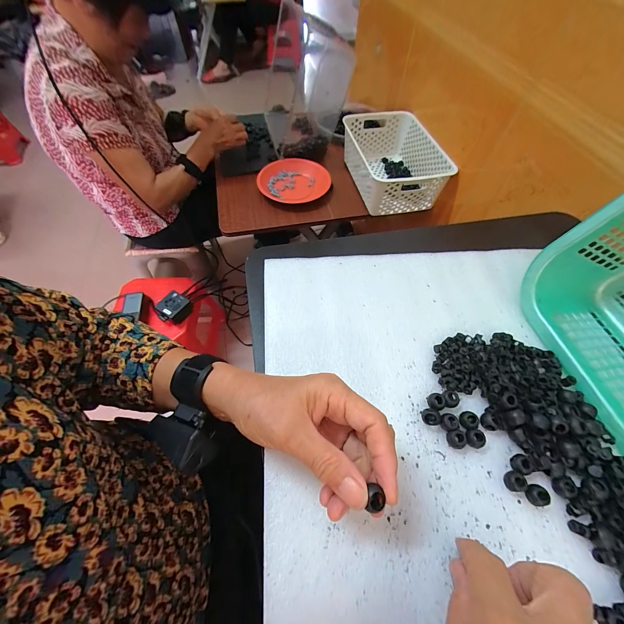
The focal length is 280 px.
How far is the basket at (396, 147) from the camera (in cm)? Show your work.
Edges: (345, 165), (456, 165)
Physical span ≈ 30.0 cm
Span in the image = 456 − 345 = 111 px
Depth = focal length × physical span ÷ span in the image = 280 × 30.0 ÷ 111 = 75.7 cm
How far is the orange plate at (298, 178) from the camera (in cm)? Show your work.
Edges: (256, 181), (331, 181)
Physical span ≈ 20.7 cm
Span in the image = 331 − 256 = 75 px
Depth = focal length × physical span ÷ span in the image = 280 × 20.7 ÷ 75 = 77.3 cm
